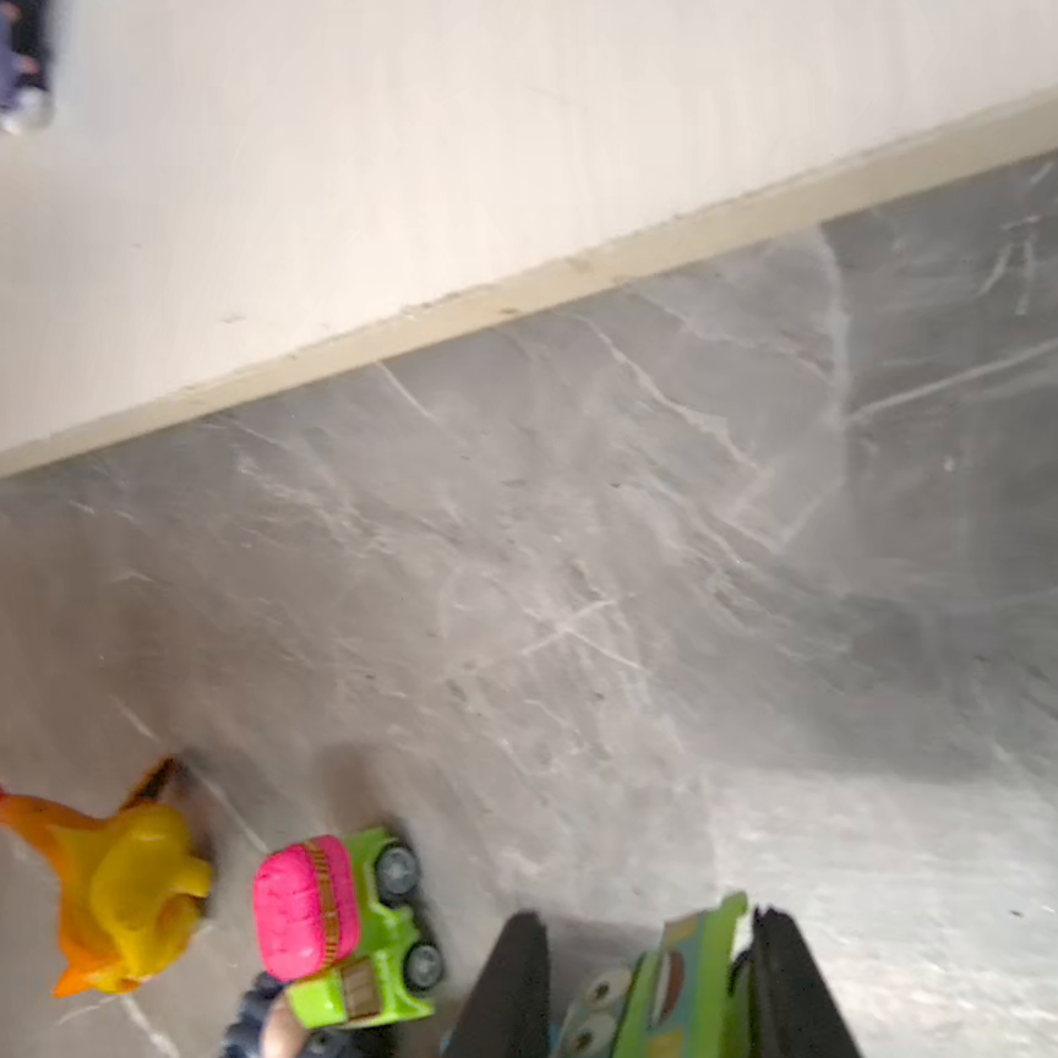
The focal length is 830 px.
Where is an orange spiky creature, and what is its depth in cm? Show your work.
Position in the image: (112, 879)
Edge pixels: (66, 806), (84, 992)
Size in the image = √((84 − 66)² + (992 − 806)²) = 187 px
Actual size ≈ 5.6 cm
Depth = focal length × actual size / size in the image = 830 × 5.6 / 187 = 24.9 cm
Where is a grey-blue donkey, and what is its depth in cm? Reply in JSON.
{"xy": [289, 1057], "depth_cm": 21.8}
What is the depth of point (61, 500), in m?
0.330
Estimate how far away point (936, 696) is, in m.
0.155
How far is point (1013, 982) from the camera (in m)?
0.149
